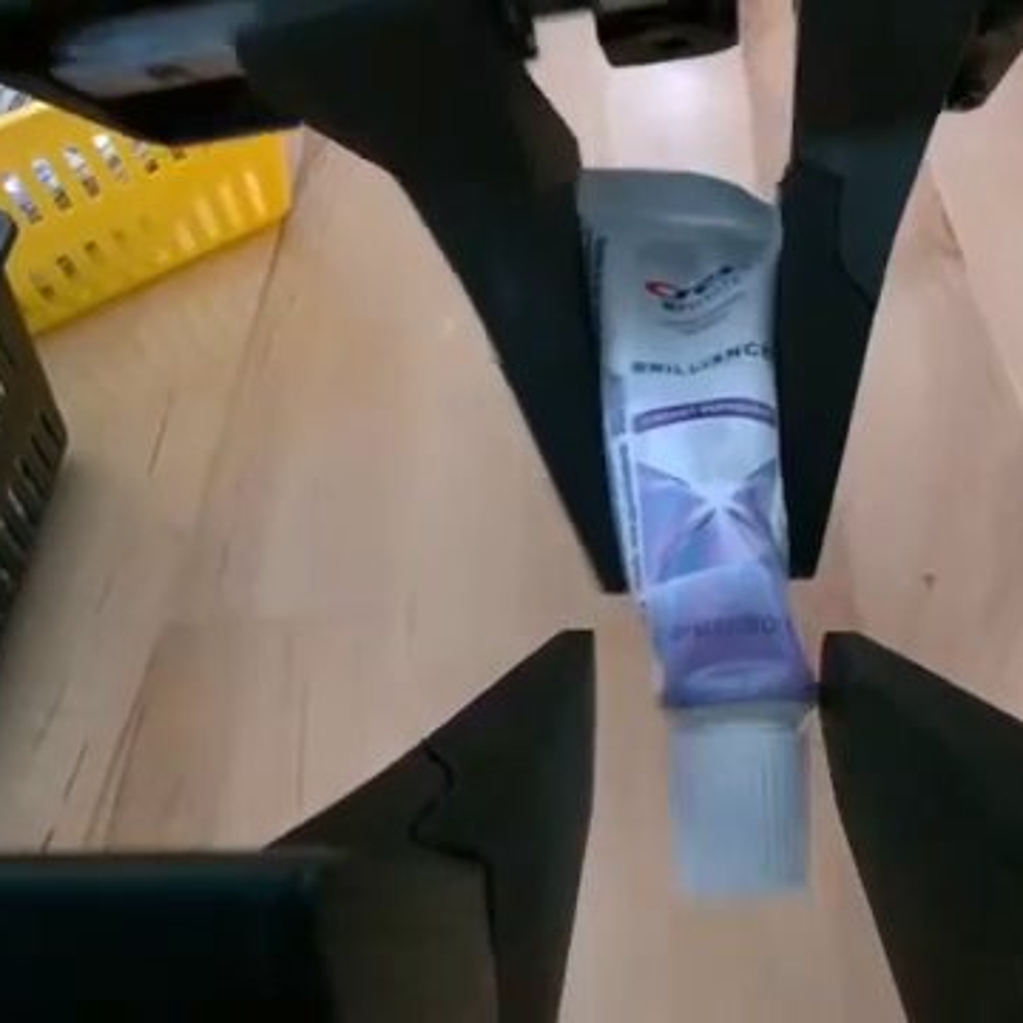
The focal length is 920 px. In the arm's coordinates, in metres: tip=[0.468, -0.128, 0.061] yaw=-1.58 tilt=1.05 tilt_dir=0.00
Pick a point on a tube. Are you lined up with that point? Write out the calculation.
Tube: pixel (683, 237)
Going straight down, the gripper lands at: (714, 680)
Gap right in the picture ≈ -0.002 m
Gap up in the picture ≈ 0.047 m
Picture right, in the arm's axes = (cos(yaw), sin(yaw)) = (cos(-1.58), sin(-1.58)) = (-0.009, -1.000)
Picture up, in the arm's axes = (-sin(yaw), cos(yaw)) = (1.000, -0.009)
Move = gap right × picture right + gap up × picture up = -0.002 × (-0.009, -1.000) + 0.047 × (1.000, -0.009) = (0.047, 0.002) m
Target = tip + move = (0.468, -0.128) + (0.047, 0.002) = (0.515, -0.126) m
Length of the move = √(0.047² + 0.002²) = 0.047 m
Lined up (within 0.02 m)? 0.047 ≥ 0.02, so no
